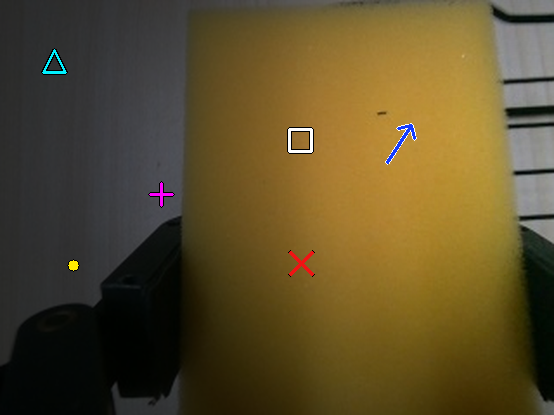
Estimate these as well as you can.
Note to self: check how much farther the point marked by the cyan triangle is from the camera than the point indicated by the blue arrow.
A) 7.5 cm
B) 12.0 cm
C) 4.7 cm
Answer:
B)
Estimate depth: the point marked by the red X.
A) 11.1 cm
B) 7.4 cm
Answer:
B)
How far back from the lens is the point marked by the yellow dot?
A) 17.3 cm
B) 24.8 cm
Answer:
A)
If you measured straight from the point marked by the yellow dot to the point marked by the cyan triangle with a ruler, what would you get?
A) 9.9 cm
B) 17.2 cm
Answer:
A)
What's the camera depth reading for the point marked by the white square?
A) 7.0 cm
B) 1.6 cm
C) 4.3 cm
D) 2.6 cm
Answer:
A)
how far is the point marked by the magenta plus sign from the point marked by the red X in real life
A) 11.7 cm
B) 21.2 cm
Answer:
A)
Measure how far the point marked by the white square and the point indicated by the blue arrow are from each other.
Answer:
2.1 cm.
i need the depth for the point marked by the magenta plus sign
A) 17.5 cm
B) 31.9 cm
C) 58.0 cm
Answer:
A)
